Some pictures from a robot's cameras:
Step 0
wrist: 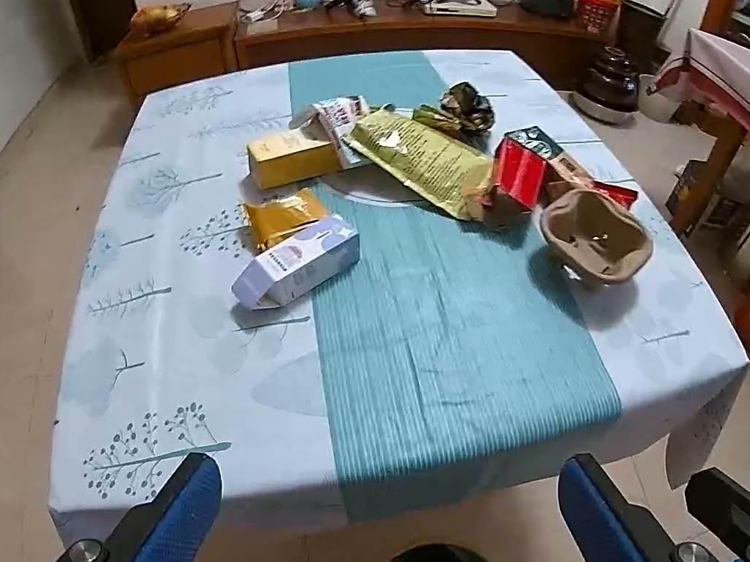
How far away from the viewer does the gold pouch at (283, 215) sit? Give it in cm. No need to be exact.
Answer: 39
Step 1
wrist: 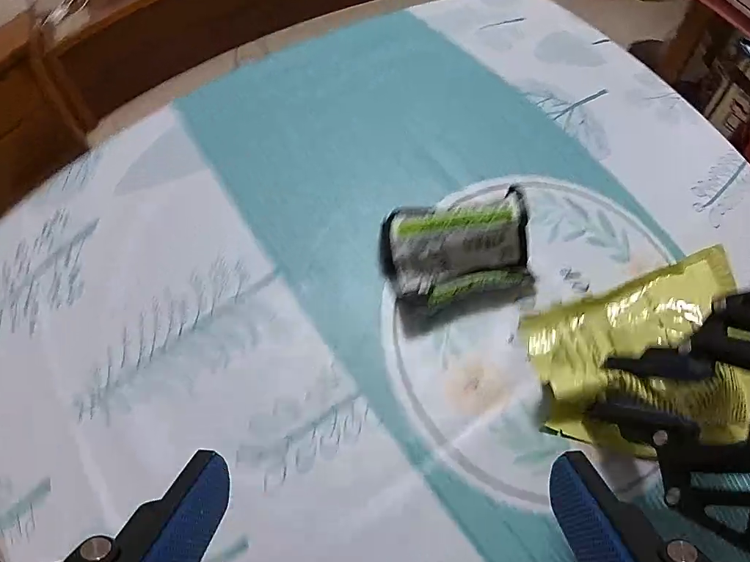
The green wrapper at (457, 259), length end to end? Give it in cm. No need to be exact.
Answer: 8
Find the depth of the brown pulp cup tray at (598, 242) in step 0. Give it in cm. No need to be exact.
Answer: 41
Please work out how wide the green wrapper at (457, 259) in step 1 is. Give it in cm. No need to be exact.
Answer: 5
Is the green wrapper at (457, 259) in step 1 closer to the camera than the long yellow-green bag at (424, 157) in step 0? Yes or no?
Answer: Yes
